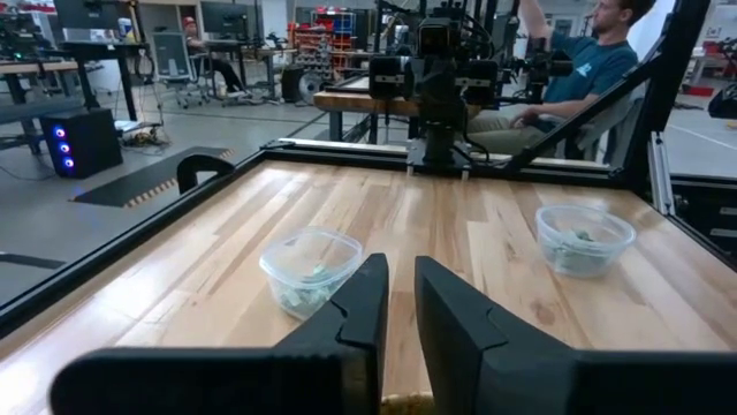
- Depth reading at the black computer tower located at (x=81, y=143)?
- 302 centimeters
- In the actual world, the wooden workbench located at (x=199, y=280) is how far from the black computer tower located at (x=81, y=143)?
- 347 centimeters
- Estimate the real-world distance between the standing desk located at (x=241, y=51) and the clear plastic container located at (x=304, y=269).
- 517 centimeters
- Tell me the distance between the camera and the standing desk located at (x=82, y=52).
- 317 centimeters
